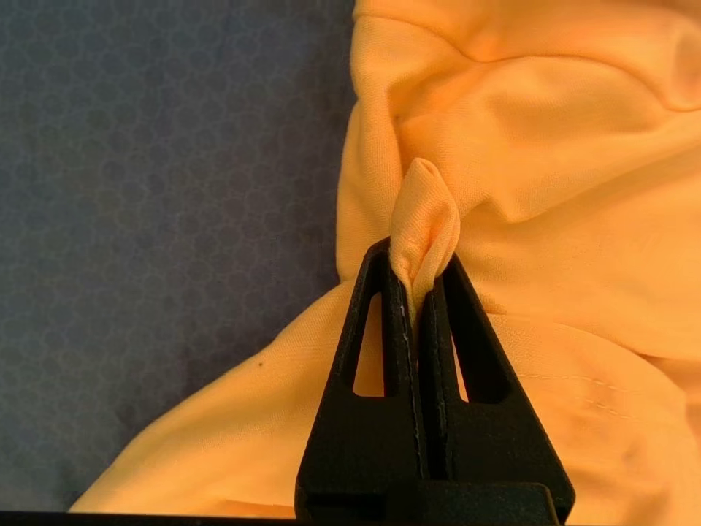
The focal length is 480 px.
Operator: How much is the distance from the surface at <64, 489> to the surface at <46, 126>? Use a full sentence.
Robot: The segment joining the surface at <64, 489> and the surface at <46, 126> has a length of 121 mm.
Operator: Check whether the distance from the camera to the surface at <528, 112> is below 200 mm. Answer yes or no.
Robot: Yes.
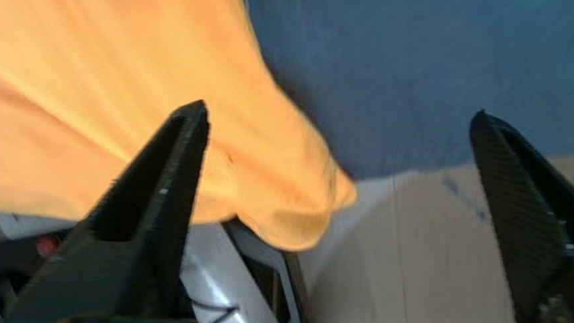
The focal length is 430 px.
Operator: How much is the distance from the surface at <473, 269> to the surface at <423, 276>? Use a full sentence.
Robot: The segment joining the surface at <473, 269> and the surface at <423, 276> has a length of 107 mm.
Operator: Check whether the distance from the camera to the surface at <195, 271> is below 1100 mm. Answer yes or no.
Robot: Yes.
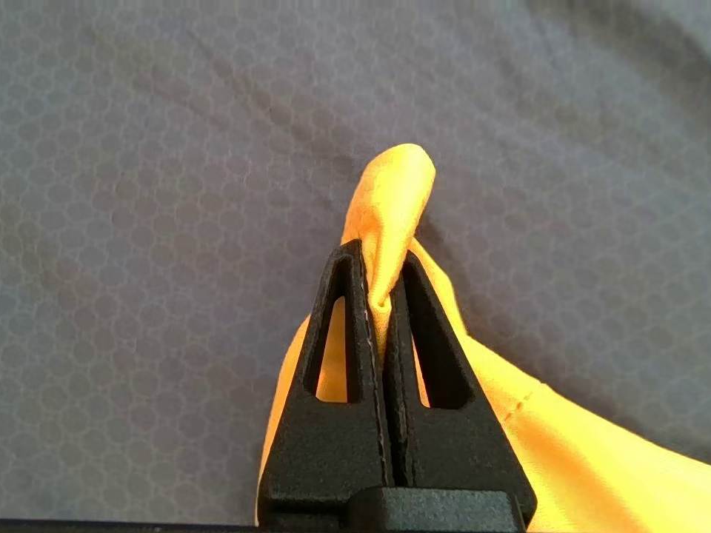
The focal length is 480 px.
Operator: How much is the distance from the surface at <318, 218> to the surface at <197, 118>? Use a full sentence.
Robot: The segment joining the surface at <318, 218> and the surface at <197, 118> has a length of 52 mm.
Operator: Check whether the distance from the camera to the surface at <197, 118> is below 90 mm. Answer yes or no.
Robot: No.
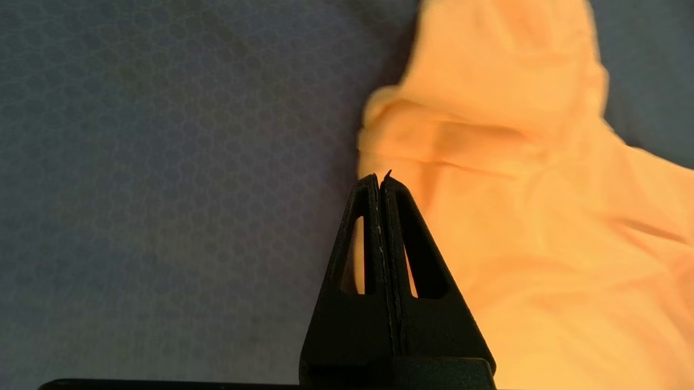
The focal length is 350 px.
Operator: How much is the distance from the surface at <79, 29> to the surface at <498, 152>? Use a full sentence.
Robot: The segment joining the surface at <79, 29> and the surface at <498, 152> has a length of 200 mm.
Operator: Check whether the distance from the camera to the surface at <498, 152> is below 300 mm. Answer yes or no.
Robot: Yes.
